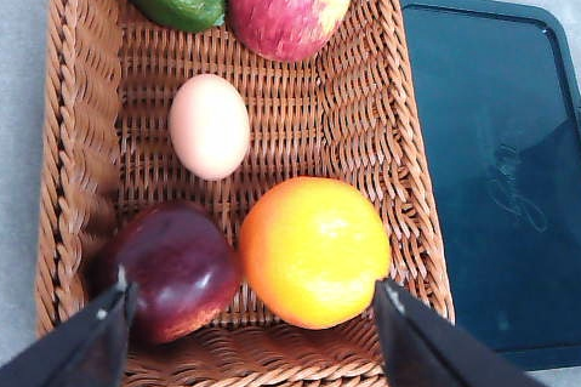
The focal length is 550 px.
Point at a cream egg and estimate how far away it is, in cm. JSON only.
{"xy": [209, 124], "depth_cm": 29.1}
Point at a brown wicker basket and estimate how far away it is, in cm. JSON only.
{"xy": [74, 117], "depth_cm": 25.7}
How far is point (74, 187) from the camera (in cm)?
24.7
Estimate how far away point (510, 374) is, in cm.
8.5
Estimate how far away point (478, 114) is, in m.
0.41
